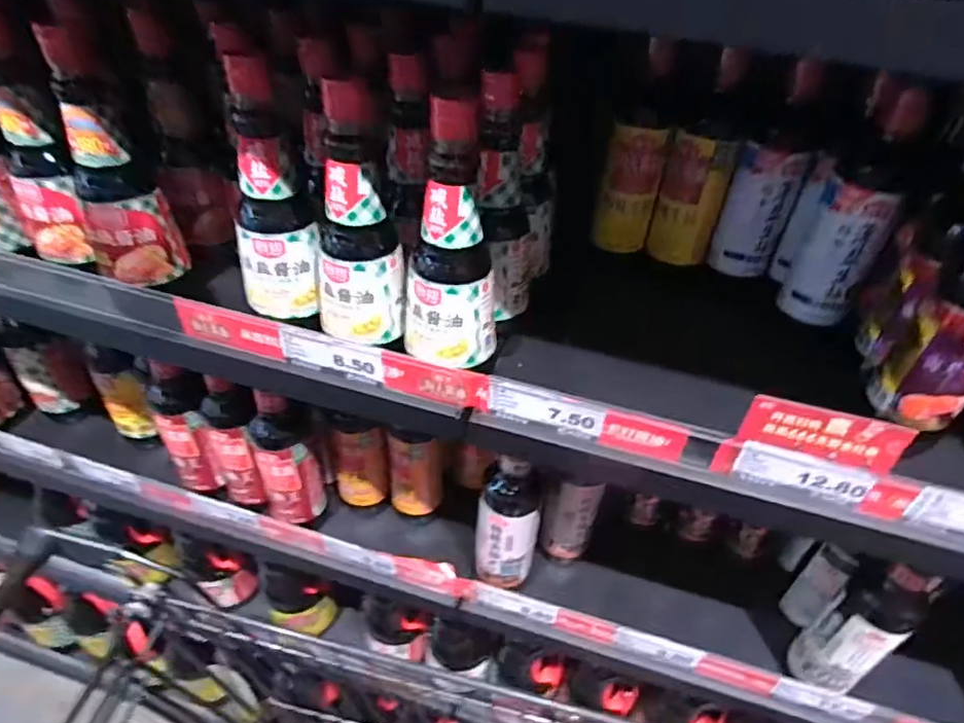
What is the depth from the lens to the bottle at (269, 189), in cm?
45.0
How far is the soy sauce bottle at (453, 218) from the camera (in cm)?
42.2
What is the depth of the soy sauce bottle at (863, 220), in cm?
51.1
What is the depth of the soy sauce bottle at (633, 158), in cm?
58.6
